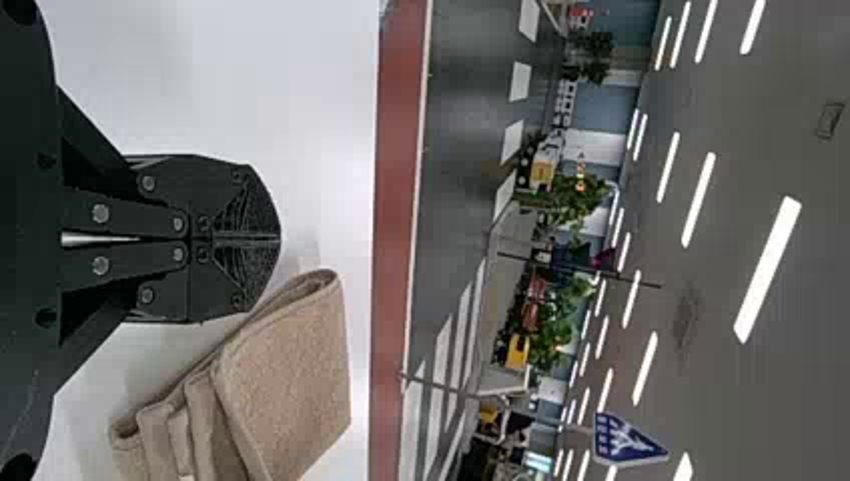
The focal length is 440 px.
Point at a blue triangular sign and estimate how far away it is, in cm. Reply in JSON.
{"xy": [626, 447], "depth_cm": 296.4}
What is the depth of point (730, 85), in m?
5.415
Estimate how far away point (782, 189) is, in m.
3.570
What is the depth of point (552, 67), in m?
10.858
